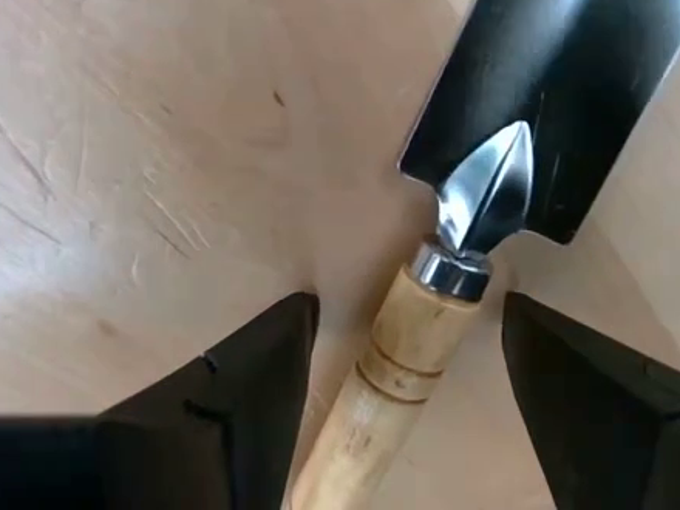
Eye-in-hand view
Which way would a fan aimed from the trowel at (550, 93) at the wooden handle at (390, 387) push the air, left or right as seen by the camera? Left.
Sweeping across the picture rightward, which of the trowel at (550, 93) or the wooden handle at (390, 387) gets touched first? The wooden handle.
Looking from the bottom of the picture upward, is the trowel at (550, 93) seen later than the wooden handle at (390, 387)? Yes.
